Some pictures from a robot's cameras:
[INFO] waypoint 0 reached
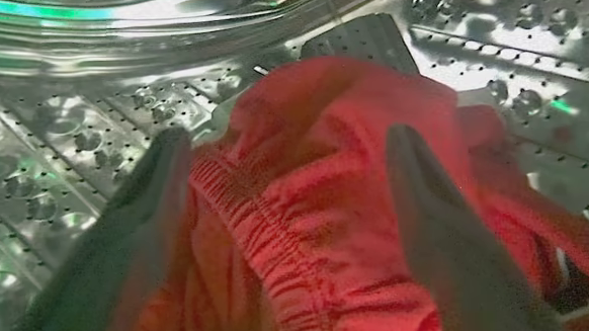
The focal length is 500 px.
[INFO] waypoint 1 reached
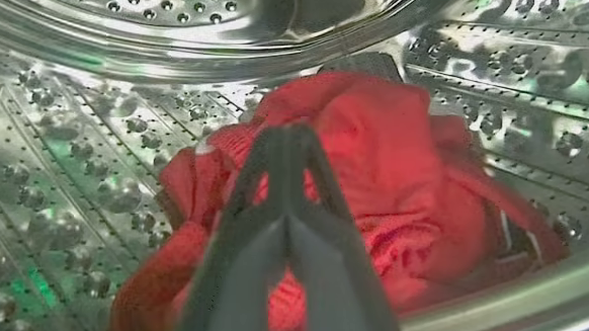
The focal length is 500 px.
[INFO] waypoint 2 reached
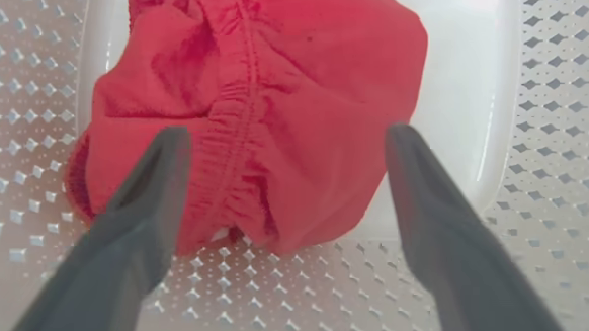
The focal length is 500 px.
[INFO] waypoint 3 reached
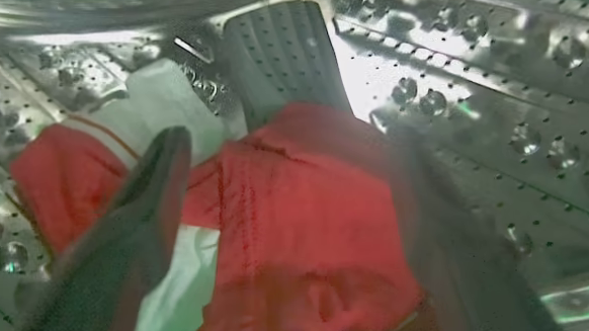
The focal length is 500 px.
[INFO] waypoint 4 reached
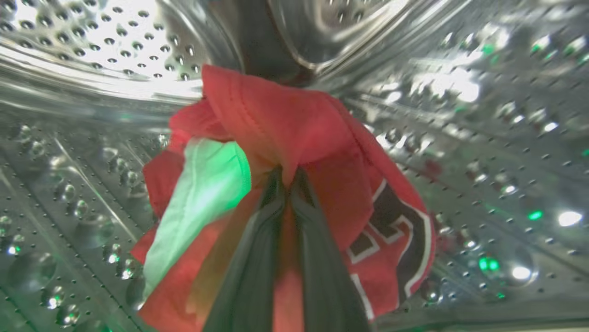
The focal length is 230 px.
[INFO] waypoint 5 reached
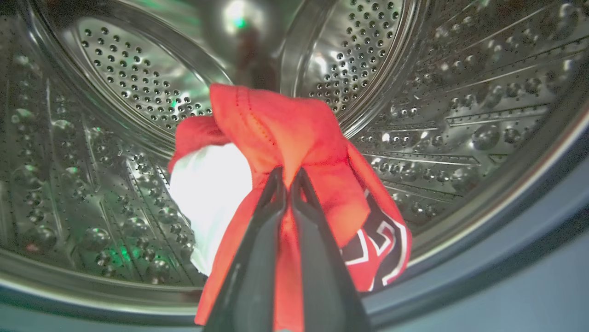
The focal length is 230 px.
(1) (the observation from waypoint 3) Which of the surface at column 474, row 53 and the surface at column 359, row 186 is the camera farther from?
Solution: the surface at column 474, row 53
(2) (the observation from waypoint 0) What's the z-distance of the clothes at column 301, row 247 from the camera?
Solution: roughly 16.7 centimeters
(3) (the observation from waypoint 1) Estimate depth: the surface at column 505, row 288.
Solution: roughly 19.1 centimeters
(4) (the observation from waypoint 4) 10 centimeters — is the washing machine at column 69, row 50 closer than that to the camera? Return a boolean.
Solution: false
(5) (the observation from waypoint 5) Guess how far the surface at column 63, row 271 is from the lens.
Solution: roughly 13.9 centimeters
